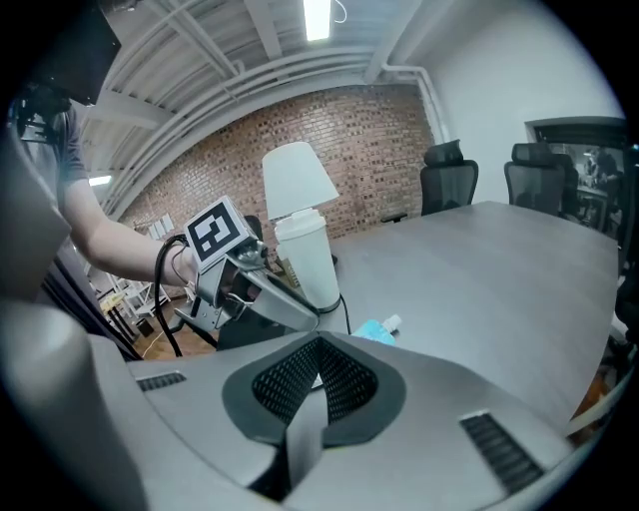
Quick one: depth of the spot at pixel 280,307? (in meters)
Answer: 0.154
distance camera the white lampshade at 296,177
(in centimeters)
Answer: 33.0
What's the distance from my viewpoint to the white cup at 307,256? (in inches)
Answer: 9.4
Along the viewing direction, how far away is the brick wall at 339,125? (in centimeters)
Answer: 152.8
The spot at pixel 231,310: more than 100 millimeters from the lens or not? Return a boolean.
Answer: true
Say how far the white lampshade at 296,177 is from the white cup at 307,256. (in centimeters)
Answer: 21.1
